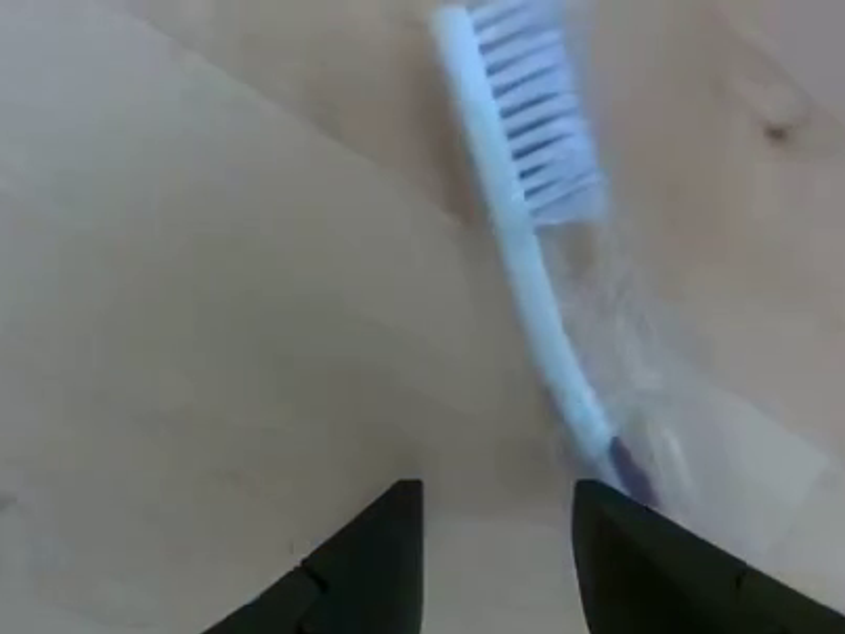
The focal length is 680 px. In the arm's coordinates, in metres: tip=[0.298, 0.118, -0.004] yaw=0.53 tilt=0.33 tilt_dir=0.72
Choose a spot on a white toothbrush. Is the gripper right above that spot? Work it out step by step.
White toothbrush: pixel (500, 38)
Spot straight below the gripper: (485, 491)
Offset right in the picture: about 0.002 m
Offset up in the picture: about 0.069 m
Picture right, in the arm's axes = (cos(yaw), sin(yaw)) = (cos(0.53), sin(0.53)) = (0.863, 0.506)
Picture up, in the arm's axes = (-sin(yaw), cos(yaw)) = (-0.506, 0.863)
Move = offset right * picture right + offset up * picture up = 0.002 * (0.863, 0.506) + 0.069 * (-0.506, 0.863) = (-0.033, 0.061) m
Goal = tip + move = (0.298, 0.118) + (-0.033, 0.061) = (0.265, 0.179) m
Length of the move = sqrt((-0.033)^2 + 0.061^2) = 0.069 m
Lined up (within 0.02 m)? 0.069 >= 0.02, so no
